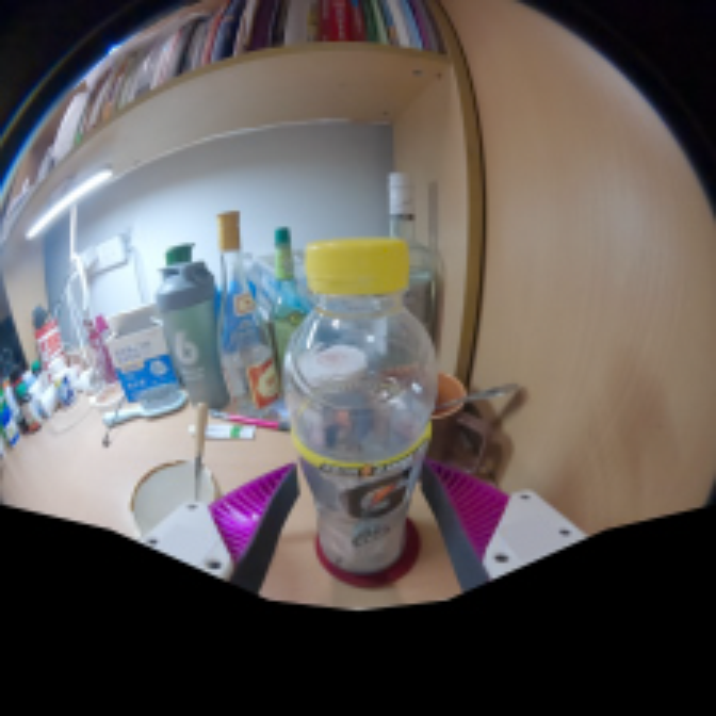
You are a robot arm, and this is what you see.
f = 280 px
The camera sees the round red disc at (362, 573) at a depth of 17.9 centimeters.
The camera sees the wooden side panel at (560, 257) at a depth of 15.4 centimeters.
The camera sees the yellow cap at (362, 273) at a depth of 8.7 centimeters.
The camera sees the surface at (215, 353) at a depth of 37.0 centimeters.
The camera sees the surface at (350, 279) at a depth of 8.8 centimeters.
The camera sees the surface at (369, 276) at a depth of 8.7 centimeters.
